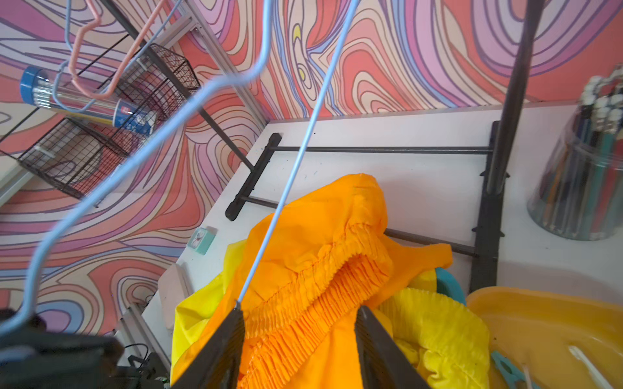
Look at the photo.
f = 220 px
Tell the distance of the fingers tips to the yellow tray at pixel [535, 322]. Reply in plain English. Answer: The yellow tray lies roughly 33.8 centimetres from the fingertips.
